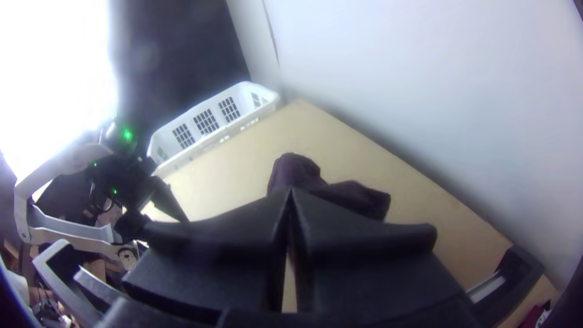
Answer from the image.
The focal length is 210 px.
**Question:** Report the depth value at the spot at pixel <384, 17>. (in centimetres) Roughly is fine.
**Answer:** 42

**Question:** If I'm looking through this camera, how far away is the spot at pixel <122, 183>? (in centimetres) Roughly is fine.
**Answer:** 25

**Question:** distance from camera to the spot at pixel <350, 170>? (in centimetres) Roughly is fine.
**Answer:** 48

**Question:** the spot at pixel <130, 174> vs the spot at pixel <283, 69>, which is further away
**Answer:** spot at pixel <283, 69>

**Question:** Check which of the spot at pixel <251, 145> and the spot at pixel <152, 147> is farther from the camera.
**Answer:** spot at pixel <152, 147>

